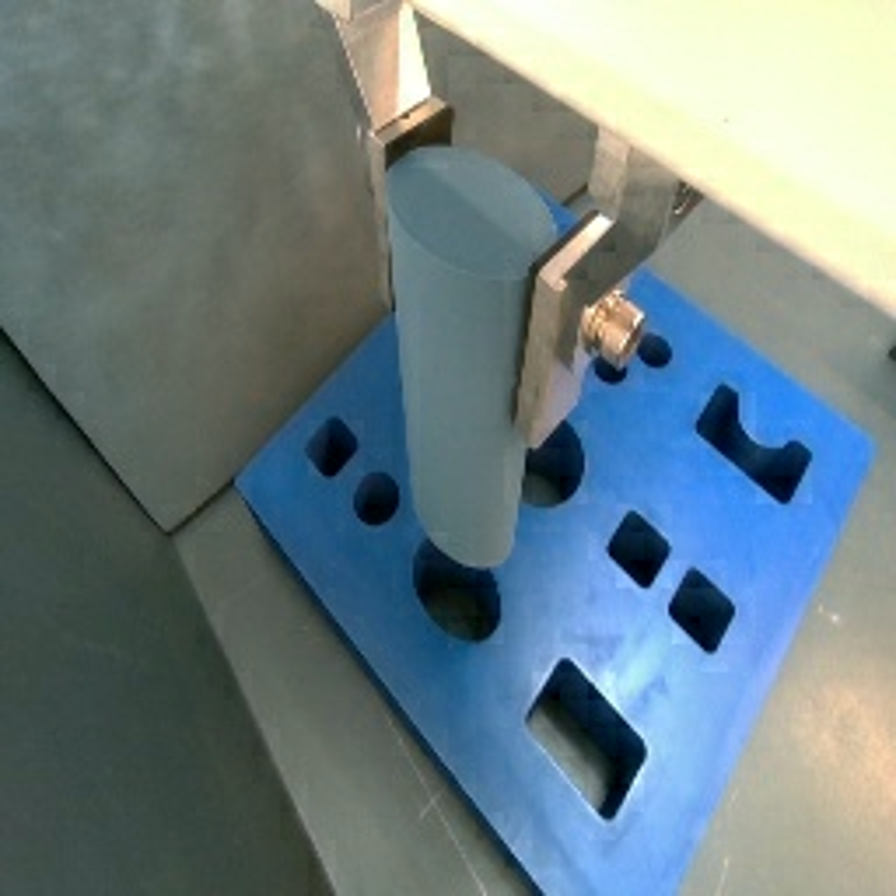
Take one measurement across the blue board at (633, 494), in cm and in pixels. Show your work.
Actual size ≈ 23.0 cm
Edge pixels: (415, 725), (762, 359)
Apparent size = √((762 - 415)² + (725 - 359)²) = 504 px
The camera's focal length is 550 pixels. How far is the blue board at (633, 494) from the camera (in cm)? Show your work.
Distance = focal length × actual size / apparent size = 550 × 23.0 / 504 = 25.1 cm
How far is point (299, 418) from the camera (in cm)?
28.7
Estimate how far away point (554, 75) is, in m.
0.082
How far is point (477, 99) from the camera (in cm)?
36.7
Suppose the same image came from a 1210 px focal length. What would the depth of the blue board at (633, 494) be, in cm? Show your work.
Distance = focal length × actual size / apparent size = 1210 × 23.0 / 504 = 55.2 cm
